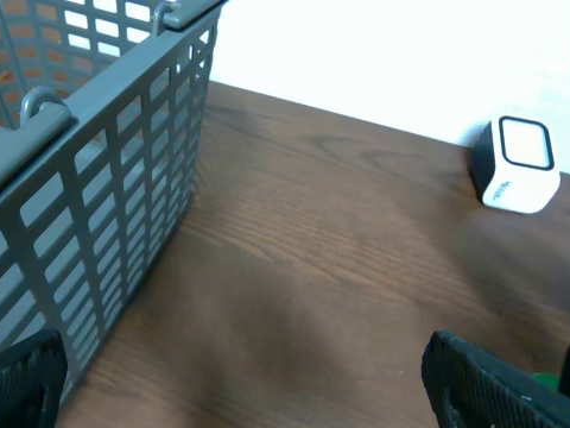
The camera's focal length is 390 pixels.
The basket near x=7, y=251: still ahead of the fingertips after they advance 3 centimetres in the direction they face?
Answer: Yes.
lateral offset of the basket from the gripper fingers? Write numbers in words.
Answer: Left: nine centimetres.
